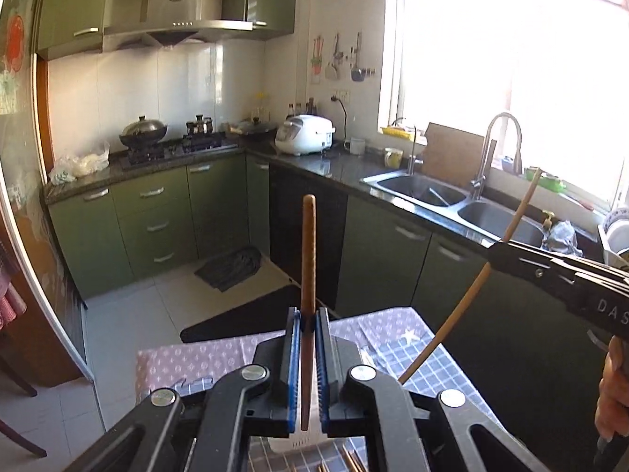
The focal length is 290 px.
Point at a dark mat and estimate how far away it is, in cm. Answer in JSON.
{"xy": [233, 268], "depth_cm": 195.6}
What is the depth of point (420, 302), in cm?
103.5
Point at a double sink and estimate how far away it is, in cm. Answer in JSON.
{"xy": [449, 197], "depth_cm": 114.4}
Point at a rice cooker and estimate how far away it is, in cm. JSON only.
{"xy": [306, 133], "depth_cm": 148.7}
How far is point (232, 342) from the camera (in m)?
0.54
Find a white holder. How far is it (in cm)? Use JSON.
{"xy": [303, 441], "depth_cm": 33.9}
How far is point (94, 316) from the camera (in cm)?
142.8
